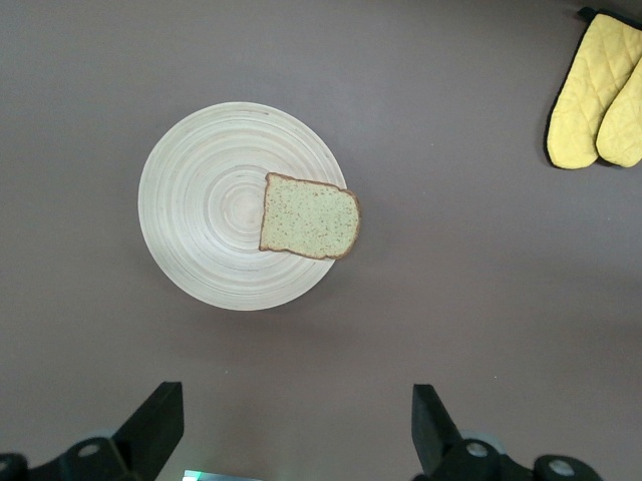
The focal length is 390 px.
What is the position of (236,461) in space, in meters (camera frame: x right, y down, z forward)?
(-0.151, 0.371, 0.660)

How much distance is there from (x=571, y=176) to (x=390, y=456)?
559 mm

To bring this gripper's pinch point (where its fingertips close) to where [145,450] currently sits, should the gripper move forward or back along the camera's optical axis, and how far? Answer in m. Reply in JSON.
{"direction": "back", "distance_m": 0.045}

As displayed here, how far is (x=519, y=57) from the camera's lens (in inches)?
22.79

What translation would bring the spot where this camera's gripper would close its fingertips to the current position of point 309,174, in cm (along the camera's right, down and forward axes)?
(-1.1, -16.4, 40.0)

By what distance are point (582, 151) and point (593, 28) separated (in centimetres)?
17.6

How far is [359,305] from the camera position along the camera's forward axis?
0.63 meters

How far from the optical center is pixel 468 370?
0.66m

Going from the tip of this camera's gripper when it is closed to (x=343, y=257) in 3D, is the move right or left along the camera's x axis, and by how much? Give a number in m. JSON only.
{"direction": "right", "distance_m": 0.041}

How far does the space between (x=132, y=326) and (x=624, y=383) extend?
847 mm

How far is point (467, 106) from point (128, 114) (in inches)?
19.75

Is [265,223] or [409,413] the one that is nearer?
[265,223]

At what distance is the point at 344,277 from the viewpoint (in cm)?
62.0

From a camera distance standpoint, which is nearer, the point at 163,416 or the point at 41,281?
the point at 163,416

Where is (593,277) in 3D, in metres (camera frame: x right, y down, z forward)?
(0.452, 0.054, 0.647)

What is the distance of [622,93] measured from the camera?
0.56 m

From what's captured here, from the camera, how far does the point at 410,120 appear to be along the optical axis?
585 mm

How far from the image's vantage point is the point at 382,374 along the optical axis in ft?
2.14

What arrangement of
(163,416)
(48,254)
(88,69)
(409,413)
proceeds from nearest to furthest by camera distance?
(163,416)
(88,69)
(48,254)
(409,413)

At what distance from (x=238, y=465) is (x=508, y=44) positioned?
80.3 cm

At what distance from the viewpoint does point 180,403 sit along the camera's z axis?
0.15 metres

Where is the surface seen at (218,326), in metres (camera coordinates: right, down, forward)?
(-0.169, 0.130, 0.620)

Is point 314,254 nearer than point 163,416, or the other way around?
point 163,416

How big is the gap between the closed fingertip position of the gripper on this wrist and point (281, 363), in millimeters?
494

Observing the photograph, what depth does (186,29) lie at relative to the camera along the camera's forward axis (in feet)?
1.78

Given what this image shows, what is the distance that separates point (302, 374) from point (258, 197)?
0.30 meters

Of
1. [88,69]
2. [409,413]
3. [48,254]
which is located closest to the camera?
[88,69]
